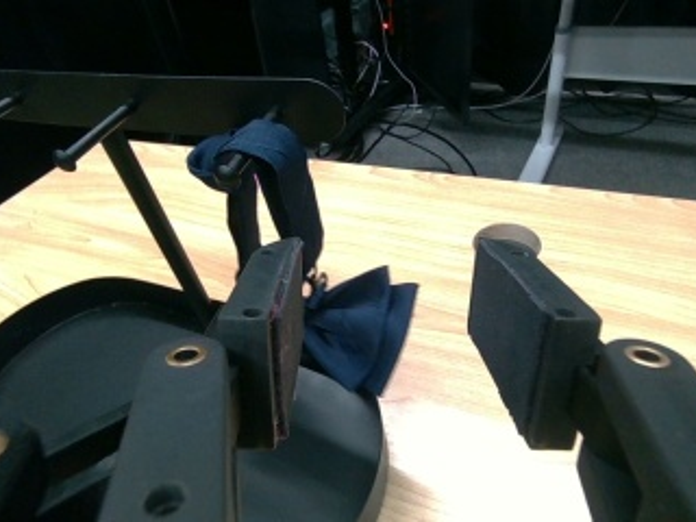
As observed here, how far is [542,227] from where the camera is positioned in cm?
36.7

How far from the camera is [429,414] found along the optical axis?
26.7 cm

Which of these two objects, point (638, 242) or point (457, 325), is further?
point (638, 242)

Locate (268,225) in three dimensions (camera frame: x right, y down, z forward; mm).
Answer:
(-71, -32, 425)

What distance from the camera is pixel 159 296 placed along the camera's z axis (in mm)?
347

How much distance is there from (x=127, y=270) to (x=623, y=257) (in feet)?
1.29

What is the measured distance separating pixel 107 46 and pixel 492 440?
53.99 inches

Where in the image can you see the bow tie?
(357, 327)

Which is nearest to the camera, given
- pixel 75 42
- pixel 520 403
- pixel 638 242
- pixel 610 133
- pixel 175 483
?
pixel 175 483

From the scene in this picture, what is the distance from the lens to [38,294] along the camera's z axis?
0.41 m

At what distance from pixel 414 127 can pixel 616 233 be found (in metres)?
1.53

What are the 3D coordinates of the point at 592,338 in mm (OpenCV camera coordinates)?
(38, 12, 73)

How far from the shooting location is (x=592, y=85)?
1.75 metres

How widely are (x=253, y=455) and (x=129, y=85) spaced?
19.7cm

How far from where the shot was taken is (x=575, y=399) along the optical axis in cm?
7.5

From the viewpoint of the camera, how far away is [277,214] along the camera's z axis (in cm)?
16.4

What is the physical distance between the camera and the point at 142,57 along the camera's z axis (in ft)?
4.33

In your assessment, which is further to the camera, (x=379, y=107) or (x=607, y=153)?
(x=379, y=107)
